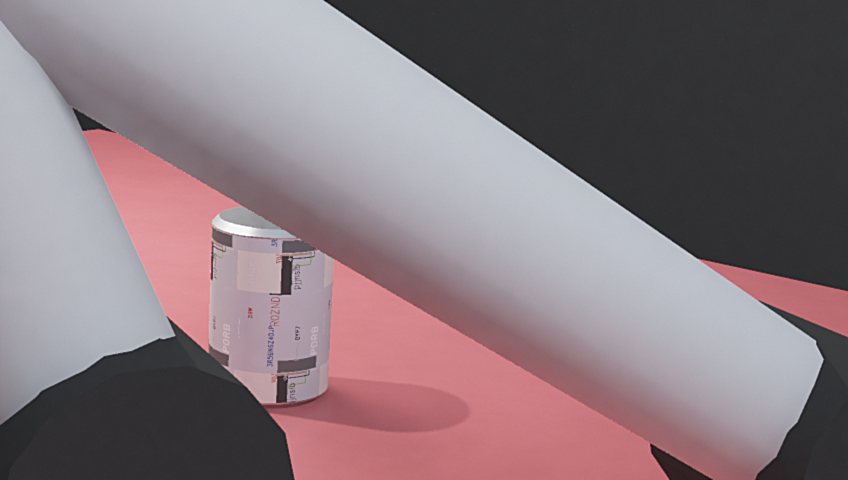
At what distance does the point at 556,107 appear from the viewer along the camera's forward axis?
401.1 cm

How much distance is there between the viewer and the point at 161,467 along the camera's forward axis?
463 mm

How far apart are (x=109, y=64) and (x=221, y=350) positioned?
1.561 feet

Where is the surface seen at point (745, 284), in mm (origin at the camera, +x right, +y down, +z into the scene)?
(269, 37, 1273)

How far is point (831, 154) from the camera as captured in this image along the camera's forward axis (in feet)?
12.241

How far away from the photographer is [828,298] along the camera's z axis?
1.244 m

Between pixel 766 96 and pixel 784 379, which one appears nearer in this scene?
pixel 784 379

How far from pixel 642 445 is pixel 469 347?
198 mm

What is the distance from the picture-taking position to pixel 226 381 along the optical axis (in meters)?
0.466

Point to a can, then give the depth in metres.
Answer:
(270, 309), 0.892 metres

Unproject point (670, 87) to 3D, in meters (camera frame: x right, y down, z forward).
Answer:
(0.627, -0.388, 3.871)

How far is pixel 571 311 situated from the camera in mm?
541

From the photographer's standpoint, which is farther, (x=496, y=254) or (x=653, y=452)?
(x=653, y=452)

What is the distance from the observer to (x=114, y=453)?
45.5 cm

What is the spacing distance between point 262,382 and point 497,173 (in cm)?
41.8

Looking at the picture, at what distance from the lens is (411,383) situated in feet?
3.187

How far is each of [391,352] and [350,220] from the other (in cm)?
53.9

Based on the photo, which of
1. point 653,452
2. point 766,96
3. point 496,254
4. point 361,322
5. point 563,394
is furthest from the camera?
point 766,96
